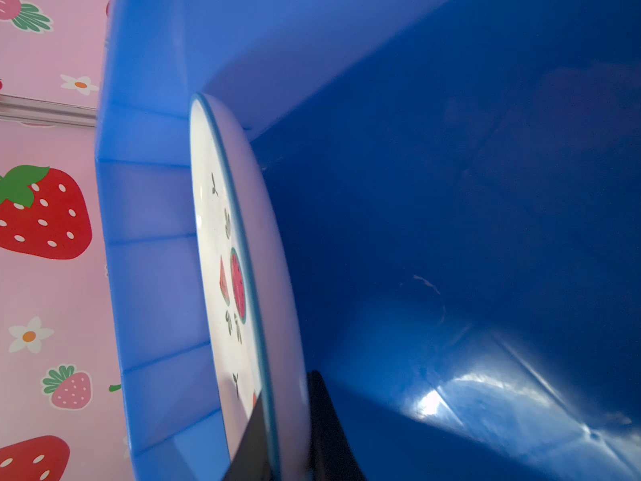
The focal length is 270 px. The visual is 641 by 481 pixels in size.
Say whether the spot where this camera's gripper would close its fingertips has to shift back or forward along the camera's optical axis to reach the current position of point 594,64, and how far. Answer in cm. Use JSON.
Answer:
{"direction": "back", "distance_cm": 1.9}

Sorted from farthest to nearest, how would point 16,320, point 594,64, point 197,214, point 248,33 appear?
point 16,320, point 197,214, point 248,33, point 594,64

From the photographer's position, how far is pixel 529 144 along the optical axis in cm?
8.7

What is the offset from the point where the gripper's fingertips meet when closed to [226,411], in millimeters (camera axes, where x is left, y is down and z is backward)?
(60, 70, -102)

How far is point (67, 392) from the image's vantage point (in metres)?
0.501

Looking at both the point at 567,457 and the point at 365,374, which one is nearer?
the point at 567,457

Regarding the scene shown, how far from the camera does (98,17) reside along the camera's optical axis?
34.0 cm

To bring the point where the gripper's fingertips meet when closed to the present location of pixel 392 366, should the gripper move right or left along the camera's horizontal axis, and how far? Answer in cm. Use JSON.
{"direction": "right", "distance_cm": 4.3}

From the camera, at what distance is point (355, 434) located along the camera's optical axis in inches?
6.00

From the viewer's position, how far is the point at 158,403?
0.704 ft

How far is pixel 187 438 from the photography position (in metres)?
0.218

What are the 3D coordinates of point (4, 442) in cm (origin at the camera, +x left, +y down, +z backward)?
(56.7, 33.9, -43.7)

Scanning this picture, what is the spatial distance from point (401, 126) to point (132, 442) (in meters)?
0.278

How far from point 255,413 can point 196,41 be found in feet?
0.393

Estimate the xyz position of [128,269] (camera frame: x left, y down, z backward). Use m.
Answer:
(0.157, 0.022, -0.205)

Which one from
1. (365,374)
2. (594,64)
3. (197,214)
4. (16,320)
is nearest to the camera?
(594,64)

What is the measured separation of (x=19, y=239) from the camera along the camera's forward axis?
0.462 meters

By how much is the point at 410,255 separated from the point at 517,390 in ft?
0.173

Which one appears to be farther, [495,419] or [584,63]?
[495,419]

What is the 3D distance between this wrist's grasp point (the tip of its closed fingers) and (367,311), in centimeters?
5.7

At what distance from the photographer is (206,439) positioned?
21.8cm

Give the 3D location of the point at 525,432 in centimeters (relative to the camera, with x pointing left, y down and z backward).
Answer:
(-6.6, 5.8, -9.6)

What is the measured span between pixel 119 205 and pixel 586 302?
0.875 feet

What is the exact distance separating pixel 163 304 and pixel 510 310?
0.236 metres

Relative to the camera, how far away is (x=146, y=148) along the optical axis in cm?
18.7

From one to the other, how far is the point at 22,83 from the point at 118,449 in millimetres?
705
